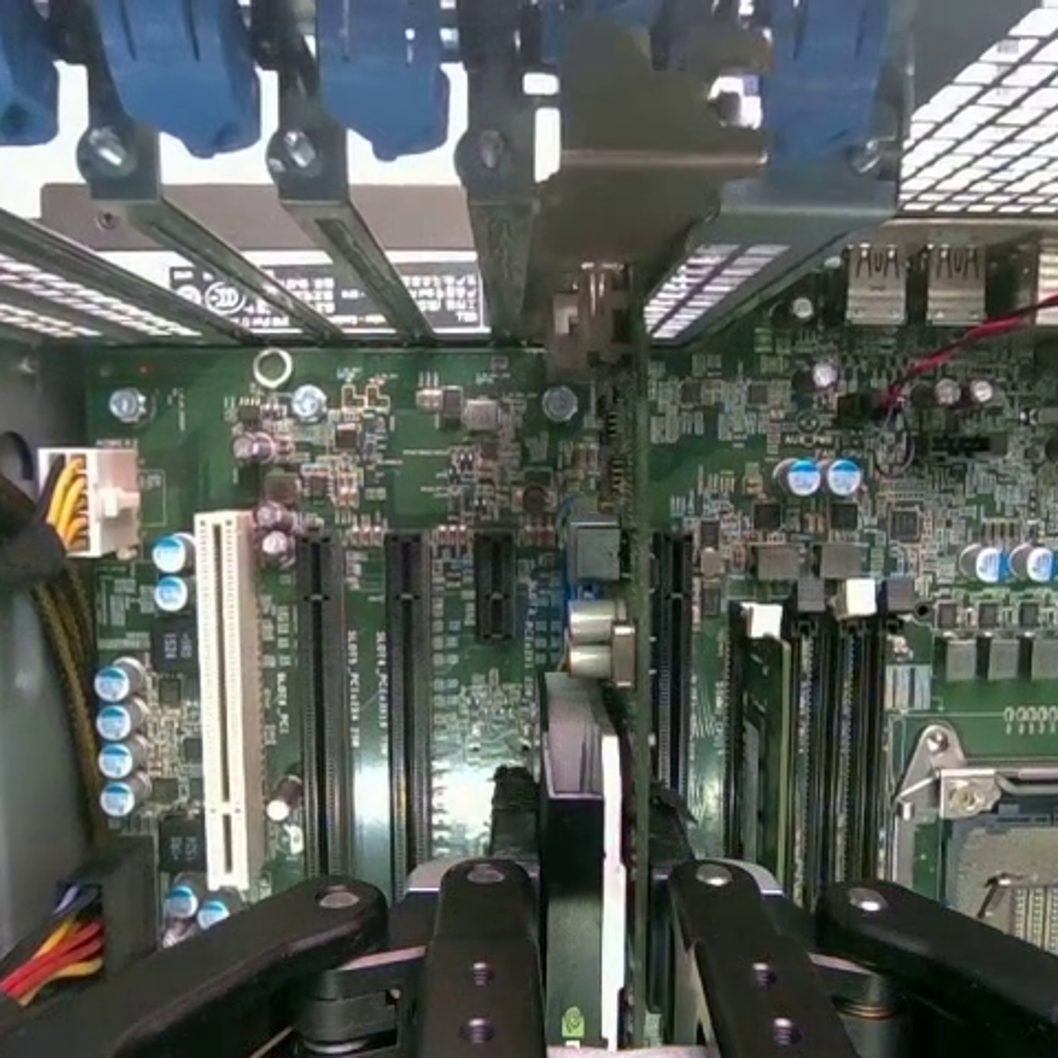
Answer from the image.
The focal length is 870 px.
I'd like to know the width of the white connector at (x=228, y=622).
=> 1.3 centimeters
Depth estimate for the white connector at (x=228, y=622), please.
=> 19.3 centimeters
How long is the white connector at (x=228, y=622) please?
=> 8.5 centimeters
